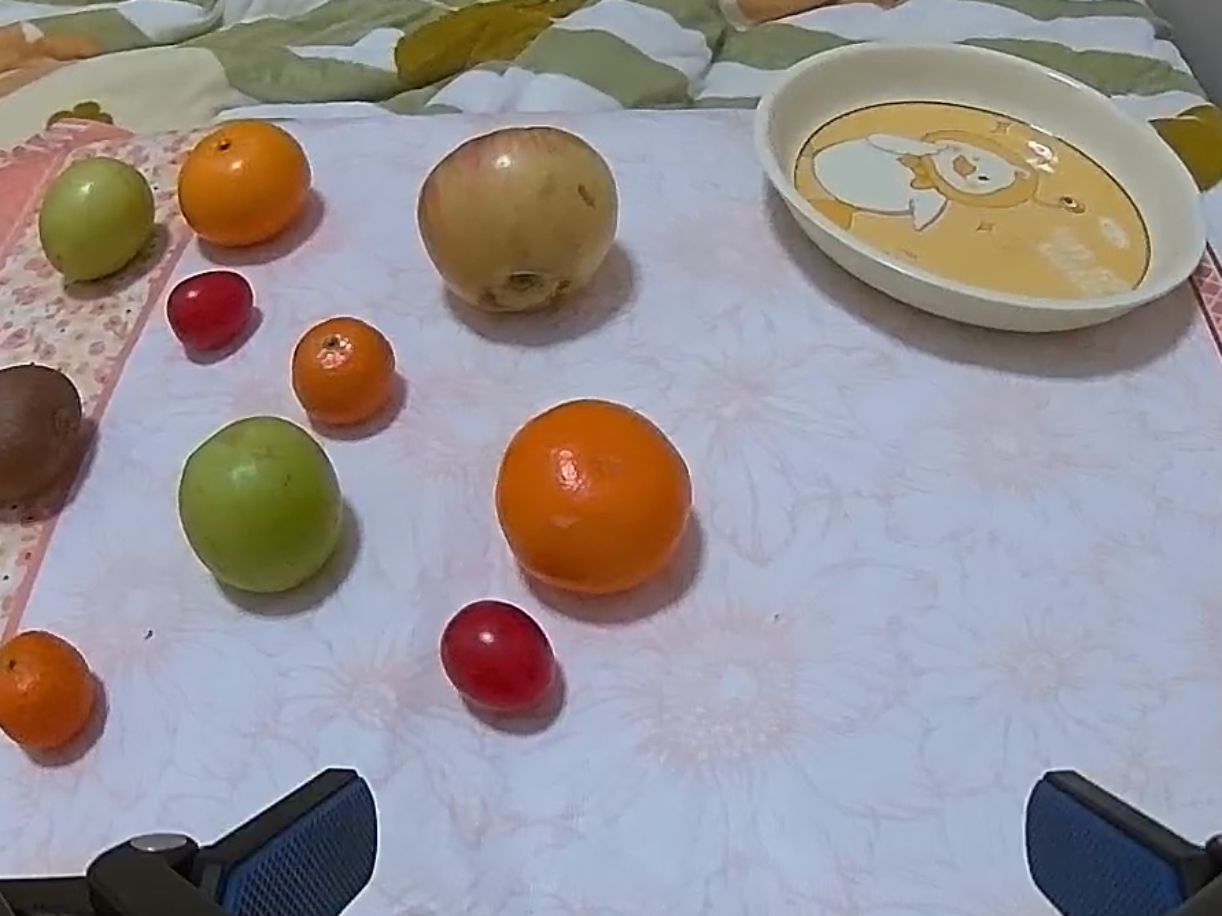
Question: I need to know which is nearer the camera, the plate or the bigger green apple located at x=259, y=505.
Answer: bigger green apple

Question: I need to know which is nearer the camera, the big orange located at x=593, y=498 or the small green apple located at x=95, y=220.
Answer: big orange

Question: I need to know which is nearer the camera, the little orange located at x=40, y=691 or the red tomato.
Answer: little orange

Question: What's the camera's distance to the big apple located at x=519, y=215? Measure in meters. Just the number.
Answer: 0.336

